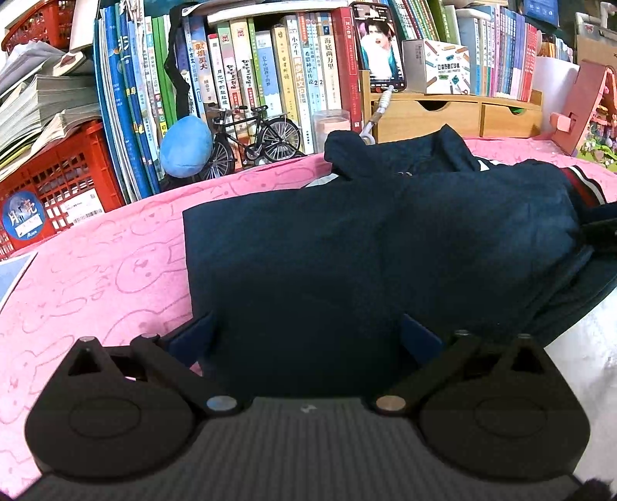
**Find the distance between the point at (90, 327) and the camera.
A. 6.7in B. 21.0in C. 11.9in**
A. 6.7in

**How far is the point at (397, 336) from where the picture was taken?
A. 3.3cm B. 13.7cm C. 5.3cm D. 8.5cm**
B. 13.7cm

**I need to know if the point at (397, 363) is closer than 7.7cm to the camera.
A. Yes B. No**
B. No

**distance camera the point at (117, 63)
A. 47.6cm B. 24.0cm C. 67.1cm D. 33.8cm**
B. 24.0cm

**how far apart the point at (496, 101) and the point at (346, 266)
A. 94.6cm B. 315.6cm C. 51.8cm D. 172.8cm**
C. 51.8cm

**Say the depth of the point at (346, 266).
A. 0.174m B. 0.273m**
A. 0.174m

